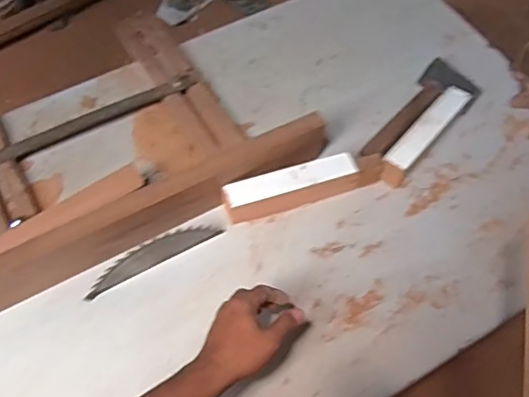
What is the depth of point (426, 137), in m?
0.878
